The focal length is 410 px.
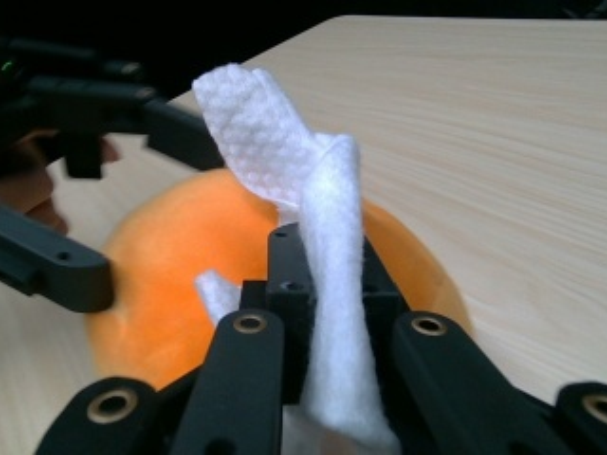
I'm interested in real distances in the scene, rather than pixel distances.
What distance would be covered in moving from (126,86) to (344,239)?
0.447 ft

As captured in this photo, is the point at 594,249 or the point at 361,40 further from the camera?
the point at 361,40

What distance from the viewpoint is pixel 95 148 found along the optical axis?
0.566ft

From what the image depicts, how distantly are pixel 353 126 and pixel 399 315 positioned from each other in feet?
1.002

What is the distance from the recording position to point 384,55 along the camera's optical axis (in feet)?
1.557

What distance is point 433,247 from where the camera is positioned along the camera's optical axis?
0.239m

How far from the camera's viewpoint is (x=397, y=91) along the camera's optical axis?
398 mm

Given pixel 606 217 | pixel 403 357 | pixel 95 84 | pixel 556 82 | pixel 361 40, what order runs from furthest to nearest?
1. pixel 361 40
2. pixel 556 82
3. pixel 606 217
4. pixel 95 84
5. pixel 403 357

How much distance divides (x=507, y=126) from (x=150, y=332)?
305 mm

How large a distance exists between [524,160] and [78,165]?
0.267m

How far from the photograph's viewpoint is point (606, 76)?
1.114 feet

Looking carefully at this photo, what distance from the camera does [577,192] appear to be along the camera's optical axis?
24.9cm

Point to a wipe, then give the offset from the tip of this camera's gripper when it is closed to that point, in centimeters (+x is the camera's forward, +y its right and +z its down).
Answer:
(327, 285), offset (-3.2, 0.4, 0.3)

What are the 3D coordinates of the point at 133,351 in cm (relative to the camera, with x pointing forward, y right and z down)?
(9.7, -4.1, 3.0)

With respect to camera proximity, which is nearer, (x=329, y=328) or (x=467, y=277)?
(x=329, y=328)

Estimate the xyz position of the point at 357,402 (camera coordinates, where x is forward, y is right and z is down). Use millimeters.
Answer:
(69, 9, 29)

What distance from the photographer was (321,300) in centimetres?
7.9

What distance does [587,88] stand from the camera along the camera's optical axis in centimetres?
33.4
